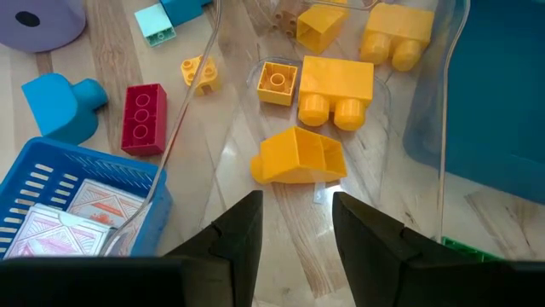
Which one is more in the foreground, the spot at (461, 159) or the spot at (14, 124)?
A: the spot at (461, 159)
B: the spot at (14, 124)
A
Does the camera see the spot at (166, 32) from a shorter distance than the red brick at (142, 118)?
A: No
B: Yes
A
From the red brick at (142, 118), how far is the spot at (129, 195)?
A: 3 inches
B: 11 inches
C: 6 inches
A
